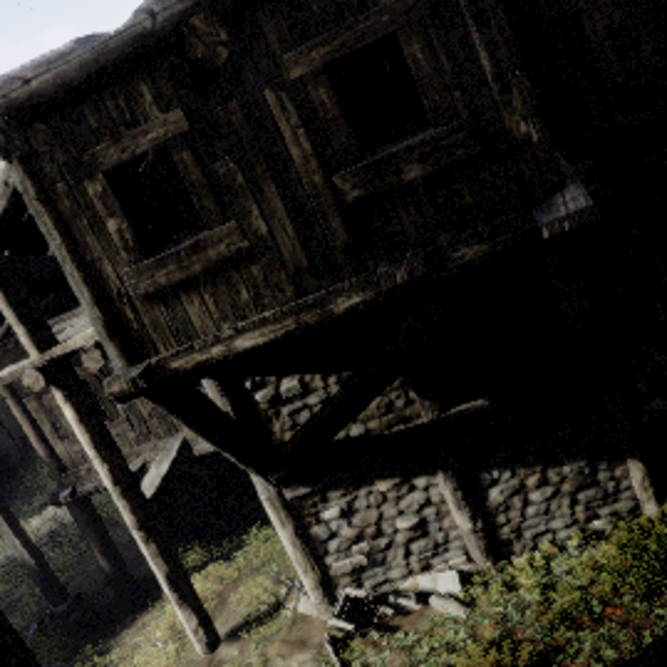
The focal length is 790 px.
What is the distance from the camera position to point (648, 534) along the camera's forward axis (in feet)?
31.4

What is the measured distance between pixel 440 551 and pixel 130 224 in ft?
21.1

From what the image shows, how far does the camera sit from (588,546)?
10.6m

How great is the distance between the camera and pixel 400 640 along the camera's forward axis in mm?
10351

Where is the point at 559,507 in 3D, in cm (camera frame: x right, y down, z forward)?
(314, 244, 1079)

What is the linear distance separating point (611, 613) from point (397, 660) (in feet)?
9.25

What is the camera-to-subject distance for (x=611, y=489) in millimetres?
10619

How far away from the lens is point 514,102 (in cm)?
716

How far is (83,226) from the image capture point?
806 centimetres

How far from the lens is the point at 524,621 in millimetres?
9600

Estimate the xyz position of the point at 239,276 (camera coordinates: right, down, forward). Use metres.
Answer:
(-0.93, -0.54, 8.03)

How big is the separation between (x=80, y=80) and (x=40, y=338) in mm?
4480

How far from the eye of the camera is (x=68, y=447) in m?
14.4

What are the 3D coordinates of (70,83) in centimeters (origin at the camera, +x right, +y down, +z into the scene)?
(-241, -227, 757)

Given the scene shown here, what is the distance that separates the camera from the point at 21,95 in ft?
25.1
